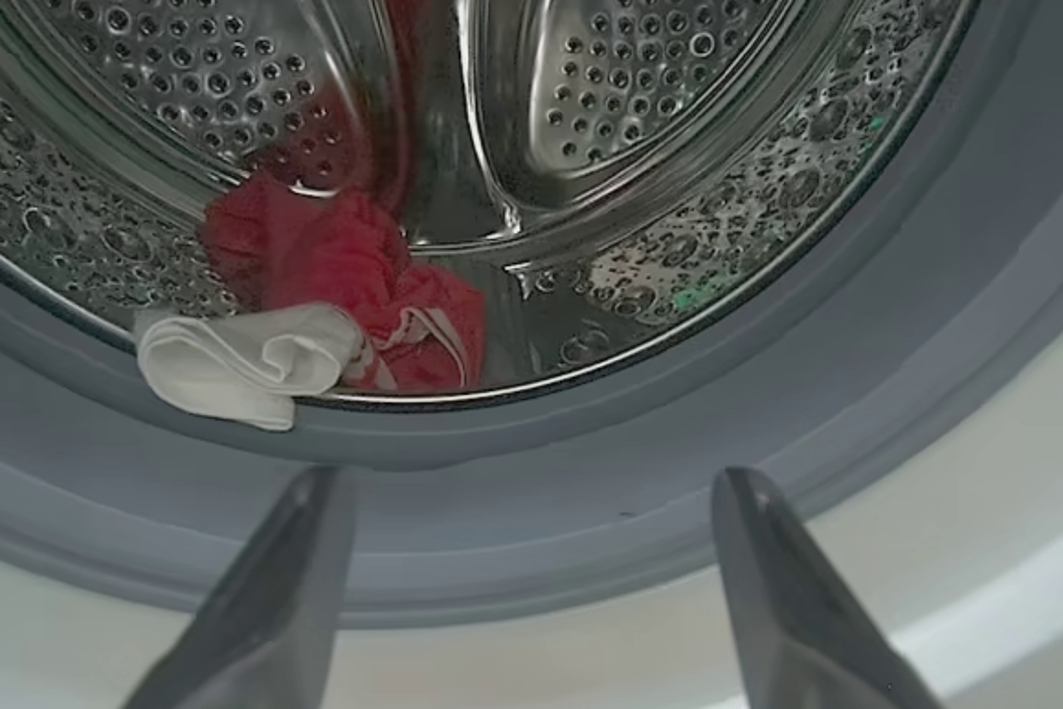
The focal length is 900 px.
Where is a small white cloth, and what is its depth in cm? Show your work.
Pixel: (248, 364)
Opposite edges: (141, 374), (348, 365)
Size in the image = sqrt((348 - 141)^2 + (374 - 365)^2) = 207 px
Physical size ≈ 5.3 cm
Distance = focal length * physical size / size in the image = 900 * 5.3 / 207 = 23.0 cm
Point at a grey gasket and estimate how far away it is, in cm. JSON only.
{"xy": [660, 434], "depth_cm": 22.1}
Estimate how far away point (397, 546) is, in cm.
21.1
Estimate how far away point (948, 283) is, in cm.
18.1
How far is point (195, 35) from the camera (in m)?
0.46
